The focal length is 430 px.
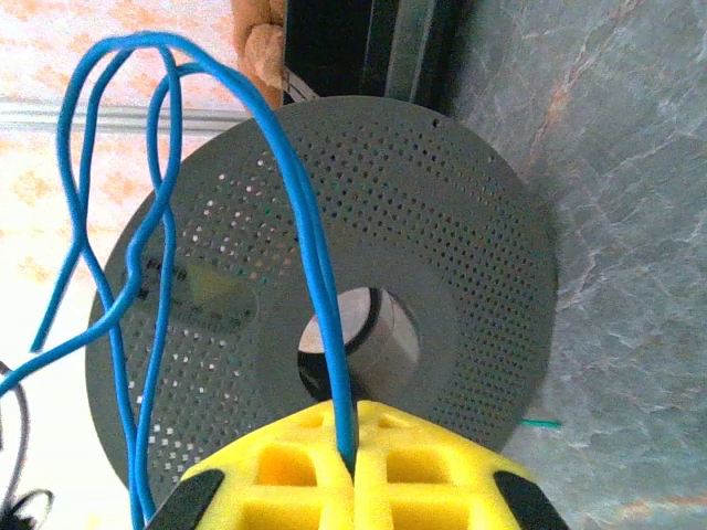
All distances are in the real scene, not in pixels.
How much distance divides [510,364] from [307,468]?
0.16m

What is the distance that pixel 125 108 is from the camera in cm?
71.4

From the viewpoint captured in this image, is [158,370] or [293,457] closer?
[293,457]

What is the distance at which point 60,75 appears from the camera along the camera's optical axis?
0.63 m

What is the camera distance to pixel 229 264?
151 mm

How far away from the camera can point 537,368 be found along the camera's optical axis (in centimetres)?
21.4

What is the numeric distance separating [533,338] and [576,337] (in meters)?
0.02

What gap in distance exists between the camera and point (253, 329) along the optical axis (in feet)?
0.52

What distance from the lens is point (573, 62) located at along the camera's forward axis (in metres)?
0.19

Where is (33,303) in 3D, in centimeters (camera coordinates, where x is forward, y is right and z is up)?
(63.8, -48.4, -6.2)

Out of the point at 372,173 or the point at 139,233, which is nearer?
the point at 139,233

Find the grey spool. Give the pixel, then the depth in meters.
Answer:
(442,221), 0.175 meters

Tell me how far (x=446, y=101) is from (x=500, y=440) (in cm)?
20.9

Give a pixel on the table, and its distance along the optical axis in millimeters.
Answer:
(619, 221), 175 millimeters

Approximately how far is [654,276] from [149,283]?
18.4cm

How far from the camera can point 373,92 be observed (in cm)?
38.2

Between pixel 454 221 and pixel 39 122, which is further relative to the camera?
pixel 39 122

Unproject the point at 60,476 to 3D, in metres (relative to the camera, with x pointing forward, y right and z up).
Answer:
(0.605, -0.421, -0.304)

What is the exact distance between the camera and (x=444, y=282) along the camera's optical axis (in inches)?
7.18
